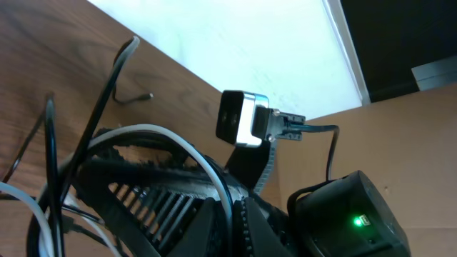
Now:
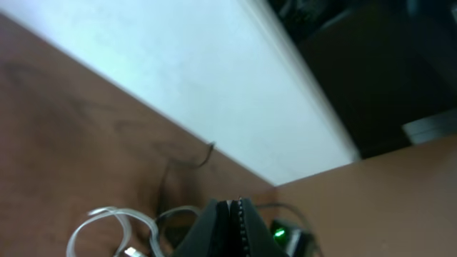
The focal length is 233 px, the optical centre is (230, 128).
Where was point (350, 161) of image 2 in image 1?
[360, 104]
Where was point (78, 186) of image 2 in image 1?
[16, 127]
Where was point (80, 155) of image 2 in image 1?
[14, 84]
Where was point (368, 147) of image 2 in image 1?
[377, 90]
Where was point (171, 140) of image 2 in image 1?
[151, 73]
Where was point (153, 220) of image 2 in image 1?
hidden
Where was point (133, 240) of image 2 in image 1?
hidden
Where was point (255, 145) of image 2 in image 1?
[254, 83]
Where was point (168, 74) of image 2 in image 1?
out of view
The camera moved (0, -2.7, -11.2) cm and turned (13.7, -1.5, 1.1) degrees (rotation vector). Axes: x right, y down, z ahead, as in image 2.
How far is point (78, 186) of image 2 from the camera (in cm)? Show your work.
In image 1: (16, 127)
Lens distortion: small
Without the rotation = (16, 127) rotated by (-13.7, 1.5, -1.1) degrees = (21, 187)
Parallax in x = 21 - 78 = -57 px
Pixels from centre = 21 - 230 = -209 px
Depth = (focal length * move right - pixels from centre * move ahead) / parallax = (233 * 0 - (-209) * (-11.2)) / (-57) = (0 - 2340.8) / (-57) = -2340.8 / (-57) = 41.1 cm
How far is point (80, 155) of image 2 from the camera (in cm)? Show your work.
In image 1: (14, 84)
Lens distortion: small
Without the rotation = (14, 84) rotated by (-13.7, 1.5, -1.1) degrees = (28, 145)
Parallax in x = 28 - 80 = -52 px
Pixels from centre = 28 - 230 = -202 px
Depth = (focal length * move right - pixels from centre * move ahead) / parallax = (233 * 0 - (-202) * (-11.2)) / (-52) = (0 - 2262.4) / (-52) = -2262.4 / (-52) = 43.5 cm
